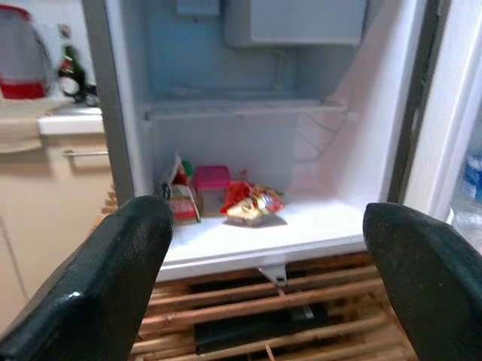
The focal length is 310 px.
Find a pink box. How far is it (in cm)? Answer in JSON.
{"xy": [211, 178], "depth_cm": 52.2}
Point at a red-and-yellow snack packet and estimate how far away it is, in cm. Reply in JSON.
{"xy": [253, 204], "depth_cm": 51.0}
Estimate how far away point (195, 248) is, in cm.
45.9
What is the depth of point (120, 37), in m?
0.314
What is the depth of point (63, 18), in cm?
100.0
